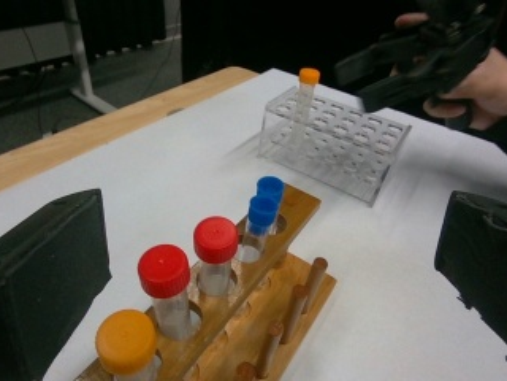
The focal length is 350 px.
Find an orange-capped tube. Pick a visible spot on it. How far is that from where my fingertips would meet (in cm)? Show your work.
Where the fingertips would meet: at (268, 213), depth ≈ 11.4 cm
Orange-capped tube: at (127, 340), depth ≈ 12.5 cm
Ahead = object depth - fingertip depth = 12.5 - 11.4 = 1.1 cm
Right of the fingertips ≈ -5.0 cm
Down from the fingertips ≈ 4.7 cm
Total distance = √(ahead² + right² + down²) = √(1.1² + (-5.0)² + 4.7²) = 6.9 cm
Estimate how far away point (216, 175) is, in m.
0.409
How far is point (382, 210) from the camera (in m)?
0.385
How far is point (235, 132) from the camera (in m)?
0.491
